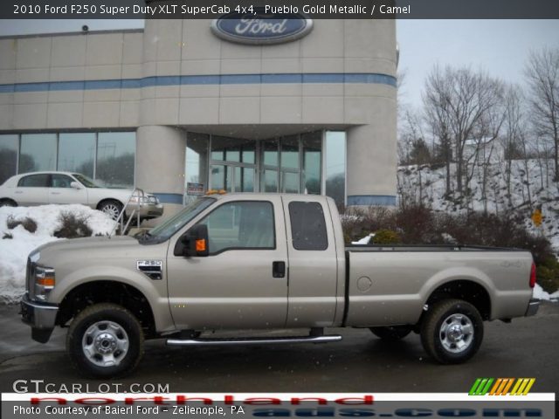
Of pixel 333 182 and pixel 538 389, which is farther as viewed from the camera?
pixel 333 182

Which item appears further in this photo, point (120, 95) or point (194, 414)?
point (120, 95)

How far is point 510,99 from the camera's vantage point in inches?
1609

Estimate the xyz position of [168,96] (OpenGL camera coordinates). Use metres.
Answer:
(-4.19, 4.25, -20.27)

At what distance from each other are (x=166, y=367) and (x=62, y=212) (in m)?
9.02

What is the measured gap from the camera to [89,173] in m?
21.7

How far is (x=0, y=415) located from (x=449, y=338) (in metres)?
4.64

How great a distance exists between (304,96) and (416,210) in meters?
6.65

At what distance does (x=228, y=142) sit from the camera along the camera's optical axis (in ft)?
74.7

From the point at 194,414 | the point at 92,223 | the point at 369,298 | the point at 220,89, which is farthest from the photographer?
the point at 220,89

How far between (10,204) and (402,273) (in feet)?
45.3

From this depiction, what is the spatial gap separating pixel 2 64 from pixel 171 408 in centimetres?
2178

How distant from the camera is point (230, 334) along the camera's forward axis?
7.86 meters

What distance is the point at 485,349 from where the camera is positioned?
23.2 ft

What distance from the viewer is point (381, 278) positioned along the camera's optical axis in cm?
596

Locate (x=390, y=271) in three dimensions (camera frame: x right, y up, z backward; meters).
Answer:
(1.24, -0.68, -5.99)

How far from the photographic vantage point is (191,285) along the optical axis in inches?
218

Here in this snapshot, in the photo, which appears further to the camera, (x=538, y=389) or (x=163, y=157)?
(x=163, y=157)

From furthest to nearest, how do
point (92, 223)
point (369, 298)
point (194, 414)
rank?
point (92, 223) → point (369, 298) → point (194, 414)

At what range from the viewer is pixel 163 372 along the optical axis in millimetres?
5824

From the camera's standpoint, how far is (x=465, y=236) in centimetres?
1468

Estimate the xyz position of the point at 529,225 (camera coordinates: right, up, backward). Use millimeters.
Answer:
(13900, -898, -29938)

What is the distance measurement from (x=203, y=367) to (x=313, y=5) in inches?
662
